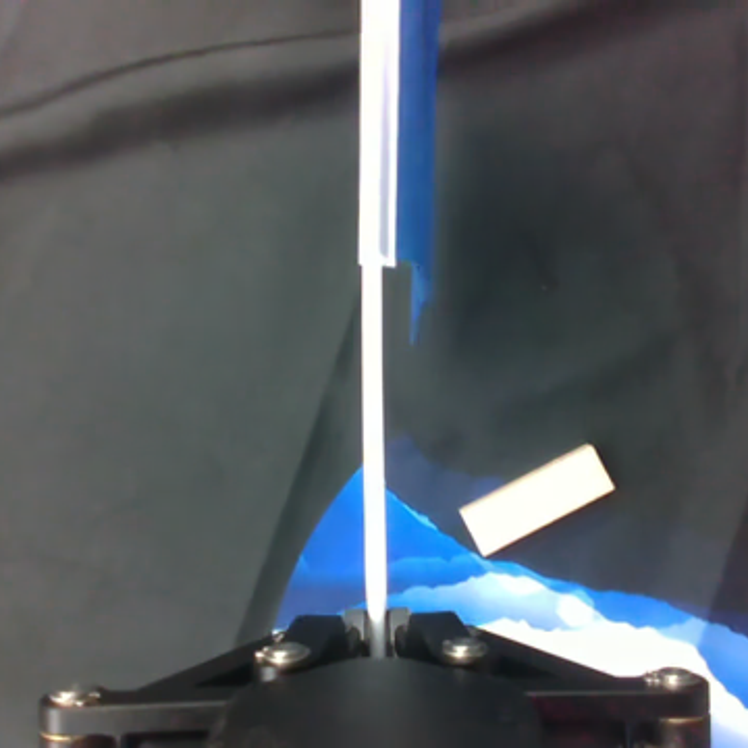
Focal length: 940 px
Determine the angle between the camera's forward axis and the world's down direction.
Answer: 2°
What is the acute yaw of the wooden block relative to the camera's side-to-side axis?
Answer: 26°
